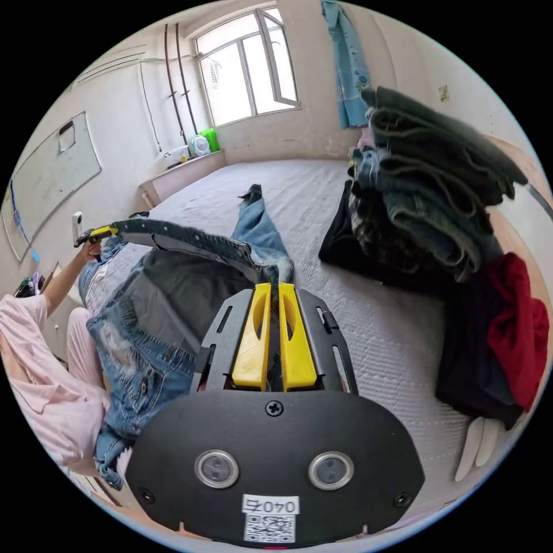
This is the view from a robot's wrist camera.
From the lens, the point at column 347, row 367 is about 2.5 in away.
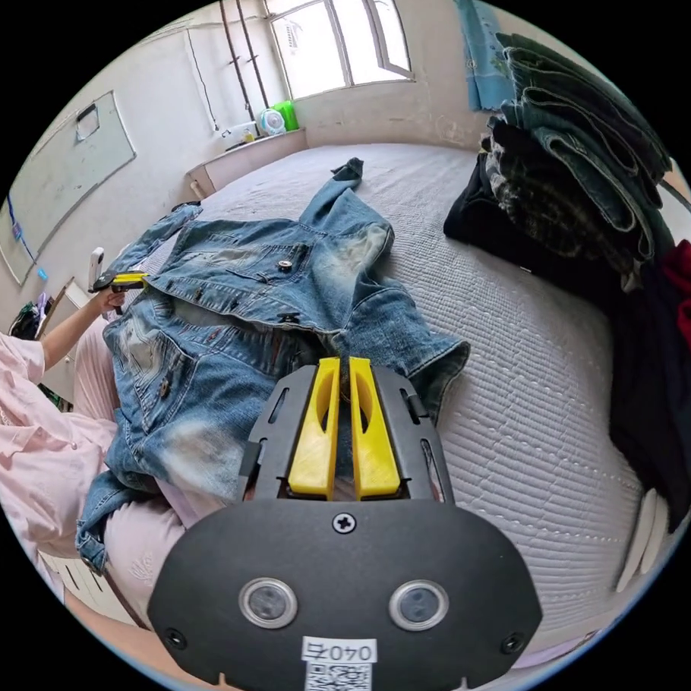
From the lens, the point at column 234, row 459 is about 5.8 in away.
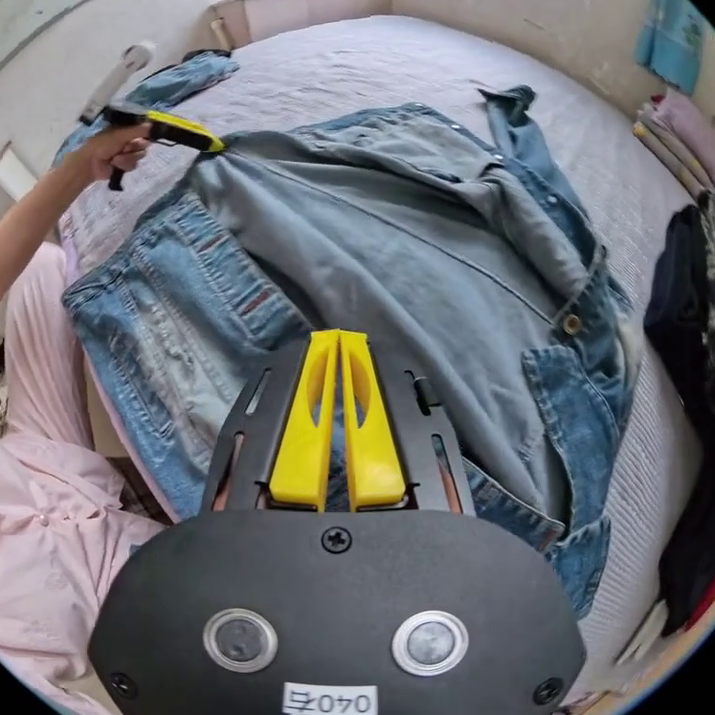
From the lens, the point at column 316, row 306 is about 9.5 in away.
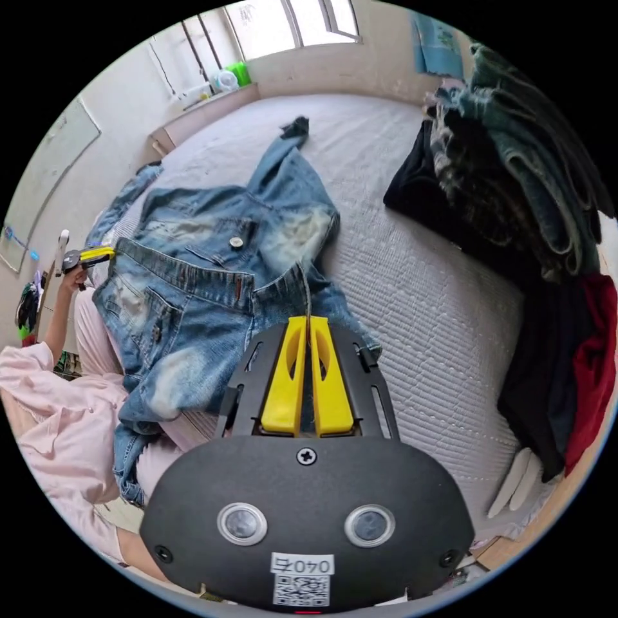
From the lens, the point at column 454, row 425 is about 6.4 in away.
